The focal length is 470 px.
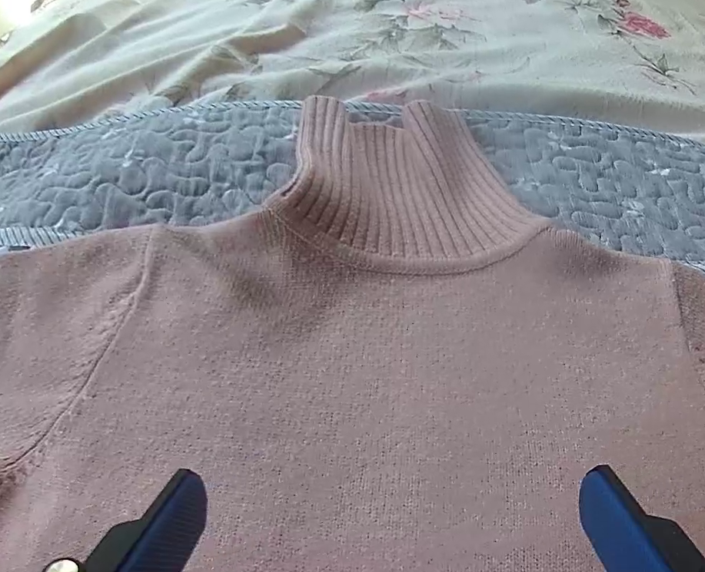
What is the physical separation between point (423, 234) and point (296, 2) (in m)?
0.41

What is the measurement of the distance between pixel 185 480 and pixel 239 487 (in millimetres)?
105

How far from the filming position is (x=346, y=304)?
10.66 inches

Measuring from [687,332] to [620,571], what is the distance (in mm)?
220

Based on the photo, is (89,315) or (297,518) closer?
(297,518)

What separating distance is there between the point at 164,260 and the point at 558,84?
1.212ft

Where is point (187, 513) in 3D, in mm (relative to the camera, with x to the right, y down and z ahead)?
(-41, 54, 100)

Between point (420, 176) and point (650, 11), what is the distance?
0.62 m

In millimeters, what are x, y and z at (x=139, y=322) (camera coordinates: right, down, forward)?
(-124, 18, 255)

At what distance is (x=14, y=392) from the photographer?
0.22 meters

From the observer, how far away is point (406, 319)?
10.35 inches

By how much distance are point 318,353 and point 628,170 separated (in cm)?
30.0

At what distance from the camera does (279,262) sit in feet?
0.91

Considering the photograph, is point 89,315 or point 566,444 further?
point 89,315

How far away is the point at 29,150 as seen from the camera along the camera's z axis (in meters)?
0.38

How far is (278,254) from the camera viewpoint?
27.6 cm

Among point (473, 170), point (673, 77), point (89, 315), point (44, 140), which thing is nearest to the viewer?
point (89, 315)

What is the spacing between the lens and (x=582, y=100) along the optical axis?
380 mm

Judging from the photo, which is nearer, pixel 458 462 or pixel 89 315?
pixel 458 462

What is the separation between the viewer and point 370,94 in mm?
392

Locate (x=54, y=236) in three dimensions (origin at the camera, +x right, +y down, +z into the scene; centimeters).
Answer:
(-21.7, -4.1, 29.4)

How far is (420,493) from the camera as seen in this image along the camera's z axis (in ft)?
0.65

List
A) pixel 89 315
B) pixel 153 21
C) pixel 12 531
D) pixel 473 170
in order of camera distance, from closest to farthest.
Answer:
pixel 12 531
pixel 89 315
pixel 473 170
pixel 153 21
